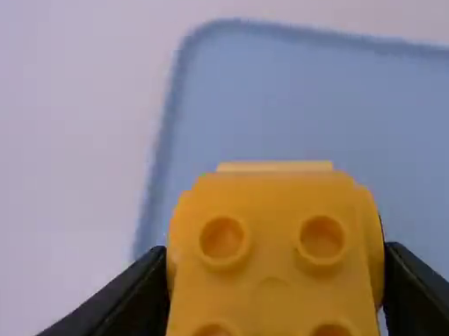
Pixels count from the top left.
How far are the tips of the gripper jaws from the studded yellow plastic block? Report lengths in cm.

approx. 2.9 centimeters

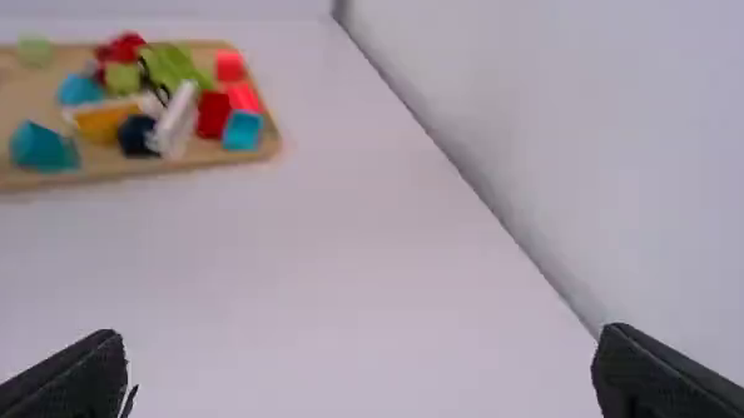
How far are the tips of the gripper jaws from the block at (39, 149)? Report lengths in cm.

approx. 45.0 centimeters

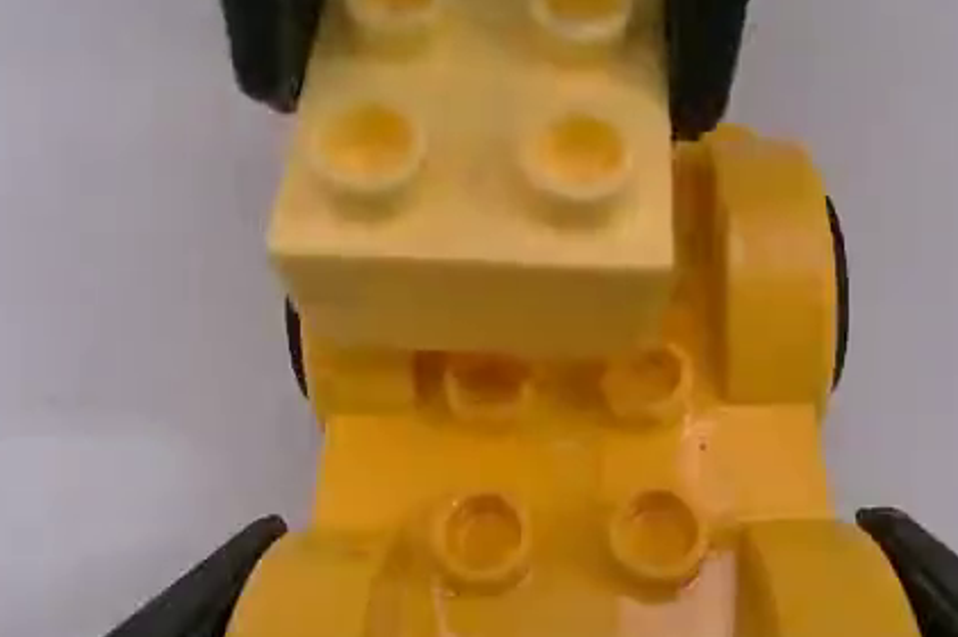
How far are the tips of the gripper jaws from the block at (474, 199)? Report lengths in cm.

approx. 4.4 centimeters

